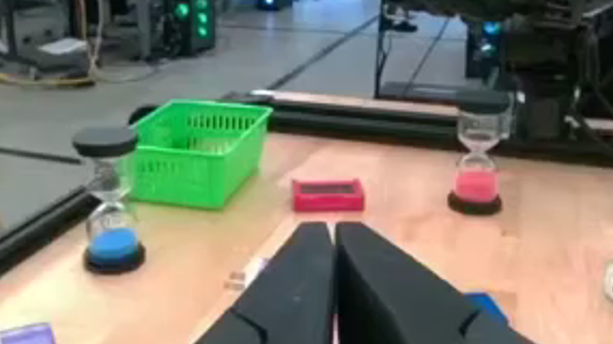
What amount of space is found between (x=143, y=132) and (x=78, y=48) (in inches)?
142.87

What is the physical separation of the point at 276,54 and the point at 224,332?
14.394 feet

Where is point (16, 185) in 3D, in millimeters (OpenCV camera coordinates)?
(-1147, 55, 2687)

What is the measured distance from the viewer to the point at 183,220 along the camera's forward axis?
0.588m

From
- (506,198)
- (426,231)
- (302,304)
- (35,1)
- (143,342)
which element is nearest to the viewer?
(302,304)

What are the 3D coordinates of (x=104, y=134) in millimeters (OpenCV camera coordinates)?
(-144, -27, 485)

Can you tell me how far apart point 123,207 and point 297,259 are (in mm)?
445

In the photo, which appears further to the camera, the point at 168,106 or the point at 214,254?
the point at 168,106

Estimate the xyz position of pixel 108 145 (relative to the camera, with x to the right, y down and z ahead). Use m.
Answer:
(-0.136, -0.019, 0.470)

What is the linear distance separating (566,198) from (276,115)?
33.5cm

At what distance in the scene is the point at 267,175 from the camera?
27.09 inches

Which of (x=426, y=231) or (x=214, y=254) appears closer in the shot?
(x=214, y=254)

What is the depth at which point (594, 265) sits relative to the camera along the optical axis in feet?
1.729

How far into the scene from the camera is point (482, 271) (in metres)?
0.517

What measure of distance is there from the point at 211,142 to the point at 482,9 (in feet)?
1.011

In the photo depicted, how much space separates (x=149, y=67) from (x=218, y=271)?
380.4 cm

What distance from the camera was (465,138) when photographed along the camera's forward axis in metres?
0.606

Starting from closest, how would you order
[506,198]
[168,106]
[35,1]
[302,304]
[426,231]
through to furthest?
[302,304] < [426,231] < [506,198] < [168,106] < [35,1]

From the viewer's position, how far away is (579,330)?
1.473ft

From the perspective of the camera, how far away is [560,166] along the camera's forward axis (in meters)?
0.717

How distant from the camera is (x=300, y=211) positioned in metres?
0.610

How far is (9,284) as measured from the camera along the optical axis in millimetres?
480
